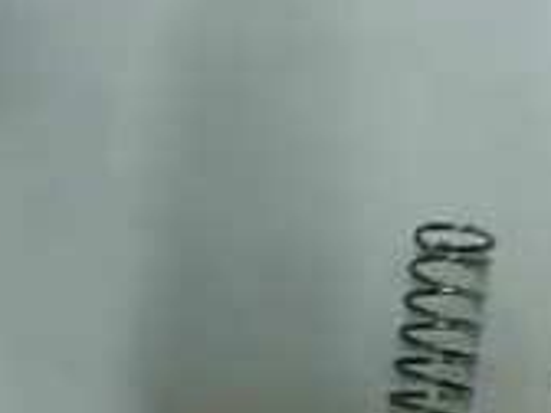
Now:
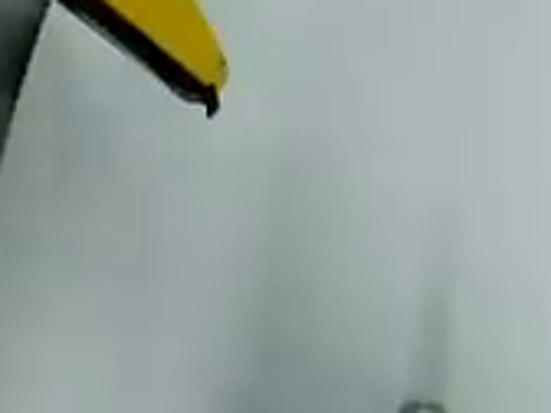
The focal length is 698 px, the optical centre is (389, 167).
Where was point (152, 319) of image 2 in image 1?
[118, 315]
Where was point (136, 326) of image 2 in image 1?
[93, 330]
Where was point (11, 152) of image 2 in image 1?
out of view
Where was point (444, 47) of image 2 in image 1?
out of view
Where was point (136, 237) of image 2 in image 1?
[81, 194]
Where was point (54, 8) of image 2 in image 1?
out of view
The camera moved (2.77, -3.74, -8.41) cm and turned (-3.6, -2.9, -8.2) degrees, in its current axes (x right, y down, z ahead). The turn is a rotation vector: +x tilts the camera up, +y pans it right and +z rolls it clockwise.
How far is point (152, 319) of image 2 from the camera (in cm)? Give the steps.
In image 1: (118, 315)
Lens distortion: too large to triangulate
Estimated depth ≈ 22.4 cm
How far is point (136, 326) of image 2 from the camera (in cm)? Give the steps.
In image 1: (93, 330)
Lens distortion: too large to triangulate
Estimated depth ≈ 22.3 cm
